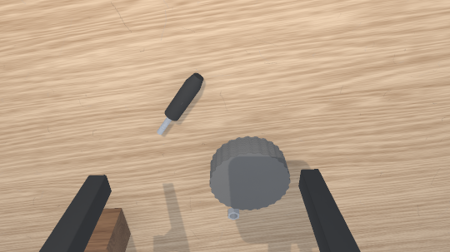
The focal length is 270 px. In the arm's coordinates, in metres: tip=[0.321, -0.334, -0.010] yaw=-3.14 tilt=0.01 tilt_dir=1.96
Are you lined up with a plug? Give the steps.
Plug: pixel (182, 100)
Spot straight below the gripper: (210, 95)
Gap right in the picture ≈ -0.017 m
Gap up in the picture ≈ 0.003 m
Picture right, in the arm's axes = (cos(yaw), sin(yaw)) = (cos(-3.14), sin(-3.14)) = (-1.000, -0.002)
Picture up, in the arm's axes = (-sin(yaw), cos(yaw)) = (0.002, -1.000)
Move = gap right × picture right + gap up × picture up = -0.017 × (-1.000, -0.002) + 0.003 × (0.002, -1.000) = (0.017, -0.003) m
Target = tip + move = (0.321, -0.334) + (0.017, -0.003) = (0.338, -0.337) m
Distance to move = √(0.017² + (-0.003)²) = 0.017 m
Lined up (within 0.02 m)? 0.017 < 0.02, so yes
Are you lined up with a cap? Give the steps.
Cap: pixel (248, 174)
Spot straight below the gripper: (210, 95)
Gap right in the picture ≈ 0.025 m
Gap up in the picture ≈ -0.055 m
Picture right, in the arm's axes = (cos(yaw), sin(yaw)) = (cos(-3.14), sin(-3.14)) = (-1.000, -0.002)
Picture up, in the arm's axes = (-sin(yaw), cos(yaw)) = (0.002, -1.000)
Move = gap right × picture right + gap up × picture up = 0.025 × (-1.000, -0.002) + (-0.055) × (0.002, -1.000) = (-0.025, 0.055) m
Target = tip + move = (0.321, -0.334) + (-0.025, 0.055) = (0.296, -0.279) m
Distance to move = √((-0.025)² + 0.055²) = 0.060 m
Lined up (within 0.02 m)? 0.060 ≥ 0.02, so no
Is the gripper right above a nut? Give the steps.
Nut: pixel (233, 214)
Spot straight below the gripper: (210, 95)
Gap right in the picture ≈ 0.014 m
Gap up in the picture ≈ -0.121 m
Picture right, in the arm's axes = (cos(yaw), sin(yaw)) = (cos(-3.14), sin(-3.14)) = (-1.000, -0.002)
Picture up, in the arm's axes = (-sin(yaw), cos(yaw)) = (0.002, -1.000)
Move = gap right × picture right + gap up × picture up = 0.014 × (-1.000, -0.002) + (-0.121) × (0.002, -1.000) = (-0.014, 0.121) m
Target = tip + move = (0.321, -0.334) + (-0.014, 0.121) = (0.307, -0.213) m
Distance to move = √((-0.014)² + 0.121²) = 0.122 m
Lined up (within 0.02 m)? 0.122 ≥ 0.02, so no
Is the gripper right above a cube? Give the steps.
Cube: pixel (105, 245)
Spot straight below the gripper: (210, 95)
Gap right in the picture ≈ -0.083 m
Gap up in the picture ≈ -0.108 m
Picture right, in the arm's axes = (cos(yaw), sin(yaw)) = (cos(-3.14), sin(-3.14)) = (-1.000, -0.002)
Picture up, in the arm's axes = (-sin(yaw), cos(yaw)) = (0.002, -1.000)
Move = gap right × picture right + gap up × picture up = -0.083 × (-1.000, -0.002) + (-0.108) × (0.002, -1.000) = (0.083, 0.108) m
Target = tip + move = (0.321, -0.334) + (0.083, 0.108) = (0.404, -0.226) m
Distance to move = √(0.083² + 0.108²) = 0.136 m
Lined up (within 0.02 m)? 0.136 ≥ 0.02, so no
